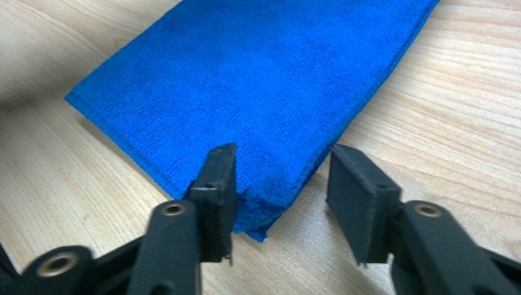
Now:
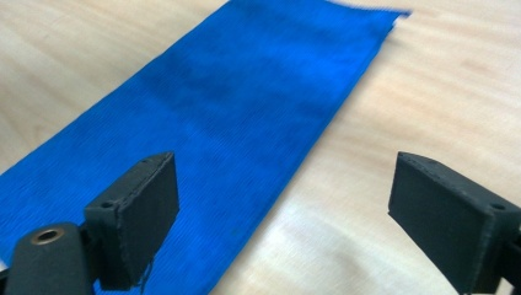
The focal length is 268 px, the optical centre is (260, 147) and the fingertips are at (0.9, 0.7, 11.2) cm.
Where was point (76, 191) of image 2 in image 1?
[173, 83]
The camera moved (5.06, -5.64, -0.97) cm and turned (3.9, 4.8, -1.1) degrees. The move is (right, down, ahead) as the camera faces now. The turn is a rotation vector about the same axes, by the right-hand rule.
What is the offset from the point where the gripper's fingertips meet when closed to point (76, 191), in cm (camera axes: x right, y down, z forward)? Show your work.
Same point in image 1: (173, 83)
Lens distortion: small
With the camera's turn undone = (173, 83) rotated by (-3.9, -4.8, 1.1) degrees = (150, 98)
Shift in y = 98 - 191 = -93 px
Pixels from centre = 98 - 147 = -49 px
Depth = (focal length · move down - pixels from centre · move ahead) / shift = (268 · (-5.64) - (-49) · (-0.97)) / (-93) = (-1511.52 - 47.53) / (-93) = -1559.05 / (-93) = 16.8 cm
Right of the camera = (x - centre x) · depth / focal length = (76 - 260) · 16.8 / 268 = -11.5 cm
Down from the camera = (y - centre y) · depth / focal length = (191 - 147) · 16.8 / 268 = 2.8 cm
From the fingertips = (right, down, depth) - fingertips = (-11.5, 2.8, 16.8) - (0.9, 0.7, 11.2) = (-12.4, 2.1, 5.6) cm
Between the fingers? no
